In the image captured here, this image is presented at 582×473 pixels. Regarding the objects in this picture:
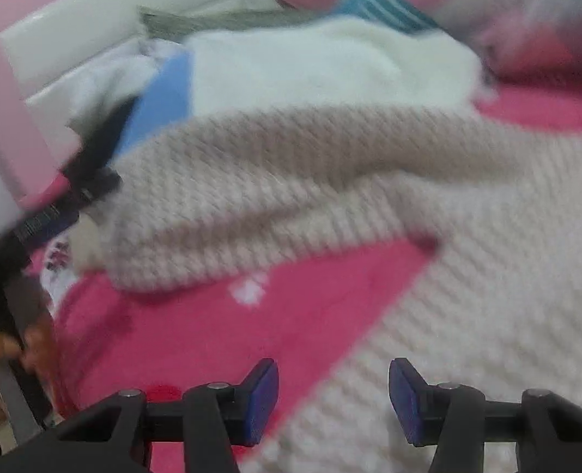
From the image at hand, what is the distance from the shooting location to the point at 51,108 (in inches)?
31.09

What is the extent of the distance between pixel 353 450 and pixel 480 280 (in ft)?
0.407

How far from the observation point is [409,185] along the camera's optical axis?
0.307 metres

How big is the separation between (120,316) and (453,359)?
271mm

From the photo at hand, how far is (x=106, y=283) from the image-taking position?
380mm

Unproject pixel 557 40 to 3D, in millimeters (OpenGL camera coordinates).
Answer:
(335, 267, -406)

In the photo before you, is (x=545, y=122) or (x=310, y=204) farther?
(x=545, y=122)

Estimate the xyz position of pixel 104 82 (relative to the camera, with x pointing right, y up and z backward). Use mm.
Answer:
(-245, 202, -467)

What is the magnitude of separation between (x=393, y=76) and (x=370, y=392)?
393 millimetres

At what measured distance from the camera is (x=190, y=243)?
1.051 feet

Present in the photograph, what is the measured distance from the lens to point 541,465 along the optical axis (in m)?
0.047

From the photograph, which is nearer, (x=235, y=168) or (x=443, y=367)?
(x=443, y=367)

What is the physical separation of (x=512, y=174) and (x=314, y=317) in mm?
199

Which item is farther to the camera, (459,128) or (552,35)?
(552,35)

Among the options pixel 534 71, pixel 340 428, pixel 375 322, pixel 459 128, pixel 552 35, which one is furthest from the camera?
pixel 534 71

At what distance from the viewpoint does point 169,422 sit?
0.265 feet

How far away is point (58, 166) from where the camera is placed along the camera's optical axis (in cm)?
83.4

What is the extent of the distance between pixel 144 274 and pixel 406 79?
365 millimetres

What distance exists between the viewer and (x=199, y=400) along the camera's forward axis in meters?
0.085

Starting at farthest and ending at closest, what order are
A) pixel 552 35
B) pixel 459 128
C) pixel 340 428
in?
pixel 552 35 > pixel 459 128 > pixel 340 428

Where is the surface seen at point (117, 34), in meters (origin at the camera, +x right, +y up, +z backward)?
(-0.423, 0.487, -0.833)

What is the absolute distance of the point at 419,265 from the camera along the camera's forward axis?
271mm

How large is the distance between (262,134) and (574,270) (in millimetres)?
239
